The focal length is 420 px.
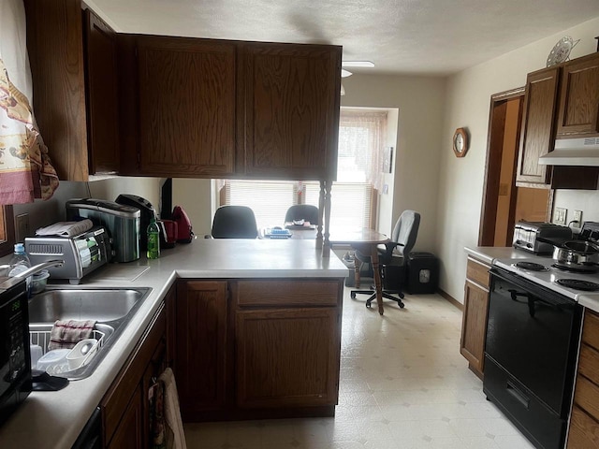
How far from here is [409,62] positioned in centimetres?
409

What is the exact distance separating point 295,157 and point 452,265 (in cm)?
284

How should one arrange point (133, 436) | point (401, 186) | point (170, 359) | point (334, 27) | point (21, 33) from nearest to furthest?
point (133, 436) < point (21, 33) < point (170, 359) < point (334, 27) < point (401, 186)

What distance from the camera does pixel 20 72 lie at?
1692 mm

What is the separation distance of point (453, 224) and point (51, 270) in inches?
153

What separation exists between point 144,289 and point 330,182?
1.20 m

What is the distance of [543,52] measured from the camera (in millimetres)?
3176

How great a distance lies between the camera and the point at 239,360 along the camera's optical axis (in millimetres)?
2238

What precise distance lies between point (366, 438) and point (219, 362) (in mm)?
882

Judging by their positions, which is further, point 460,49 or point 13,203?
point 460,49

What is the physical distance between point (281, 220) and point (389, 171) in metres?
1.57

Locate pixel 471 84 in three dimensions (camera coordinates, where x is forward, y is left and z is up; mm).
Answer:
(4223, -1741, 1418)

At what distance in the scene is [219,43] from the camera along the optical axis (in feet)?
7.50

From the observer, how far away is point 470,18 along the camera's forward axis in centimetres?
278

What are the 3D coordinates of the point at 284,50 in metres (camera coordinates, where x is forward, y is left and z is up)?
(2.31, 0.09, 0.97)

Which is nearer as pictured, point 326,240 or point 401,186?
point 326,240

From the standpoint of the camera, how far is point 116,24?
3172 mm

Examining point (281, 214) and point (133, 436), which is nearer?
point (133, 436)

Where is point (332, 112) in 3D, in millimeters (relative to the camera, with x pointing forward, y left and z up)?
(2385, -190, 640)

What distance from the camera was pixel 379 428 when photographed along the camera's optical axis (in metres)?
2.31

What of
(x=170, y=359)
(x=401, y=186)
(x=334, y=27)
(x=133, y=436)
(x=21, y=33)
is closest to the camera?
(x=133, y=436)

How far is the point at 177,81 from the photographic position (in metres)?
2.31

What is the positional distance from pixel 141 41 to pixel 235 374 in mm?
1876
